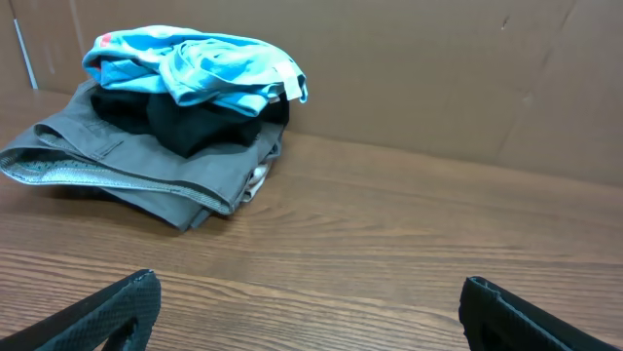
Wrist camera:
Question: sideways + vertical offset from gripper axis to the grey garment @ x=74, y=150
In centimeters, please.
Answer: left 23.2; down 4.0

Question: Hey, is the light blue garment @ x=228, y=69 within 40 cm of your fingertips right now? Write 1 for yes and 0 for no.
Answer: 1

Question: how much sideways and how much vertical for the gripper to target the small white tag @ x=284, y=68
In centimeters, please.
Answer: left 3.4; up 2.0

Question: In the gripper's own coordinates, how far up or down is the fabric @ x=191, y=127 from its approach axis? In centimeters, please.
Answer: down 2.5

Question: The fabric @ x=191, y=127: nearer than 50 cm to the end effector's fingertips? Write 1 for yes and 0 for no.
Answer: 1

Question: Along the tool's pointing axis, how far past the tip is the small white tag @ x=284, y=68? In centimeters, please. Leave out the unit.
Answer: 32.9

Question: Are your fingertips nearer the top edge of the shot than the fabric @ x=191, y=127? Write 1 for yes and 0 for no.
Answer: 0

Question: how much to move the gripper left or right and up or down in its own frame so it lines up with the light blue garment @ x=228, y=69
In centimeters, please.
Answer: left 9.0; up 2.6

